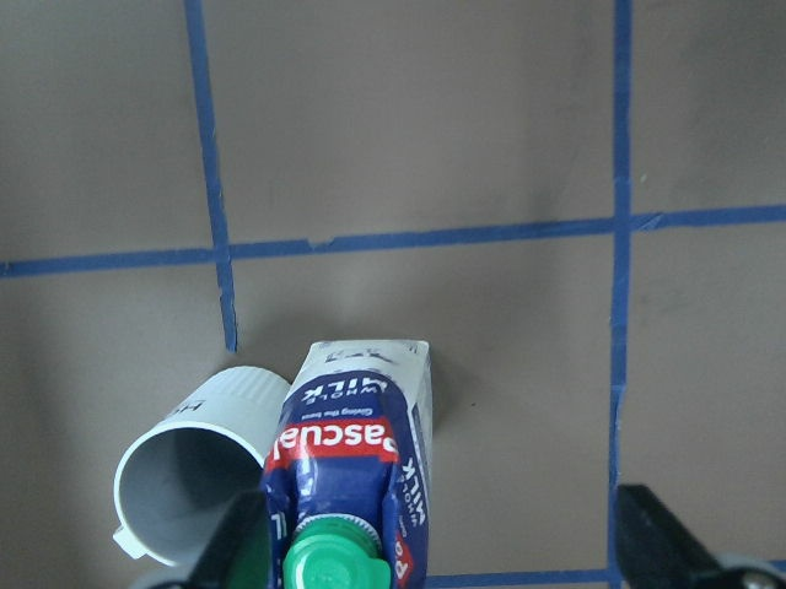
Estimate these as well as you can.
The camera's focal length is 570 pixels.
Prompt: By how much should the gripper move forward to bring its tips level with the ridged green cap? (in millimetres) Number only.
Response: 14

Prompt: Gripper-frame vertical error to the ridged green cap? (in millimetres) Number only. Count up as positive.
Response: -23

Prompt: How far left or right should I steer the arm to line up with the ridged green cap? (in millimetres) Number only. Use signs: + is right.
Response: -31

